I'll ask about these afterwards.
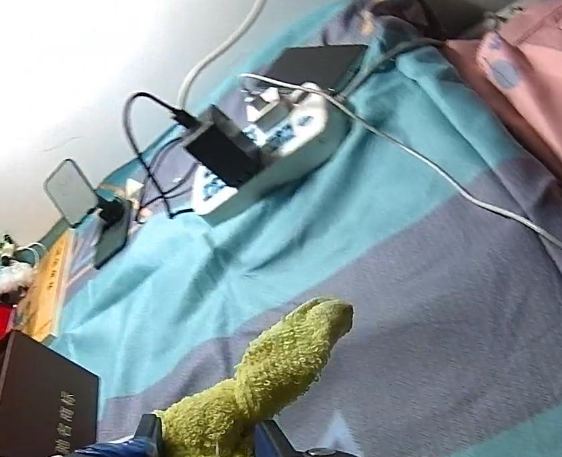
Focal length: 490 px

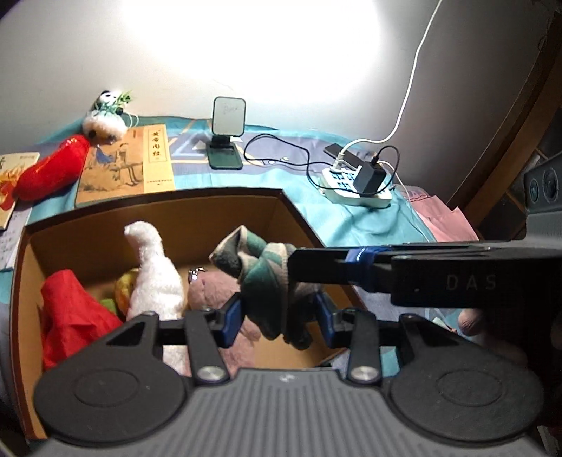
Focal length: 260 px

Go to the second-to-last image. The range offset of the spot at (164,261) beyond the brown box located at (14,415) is 161 mm.
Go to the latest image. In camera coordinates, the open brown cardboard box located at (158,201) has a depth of 258 mm.
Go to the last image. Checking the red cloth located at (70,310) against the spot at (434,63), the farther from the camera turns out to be the spot at (434,63).
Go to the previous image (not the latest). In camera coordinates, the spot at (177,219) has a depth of 561 mm.
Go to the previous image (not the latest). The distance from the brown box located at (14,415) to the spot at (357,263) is 310 mm.
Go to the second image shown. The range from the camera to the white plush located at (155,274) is 217 mm.
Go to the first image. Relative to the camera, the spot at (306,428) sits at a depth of 288 mm.
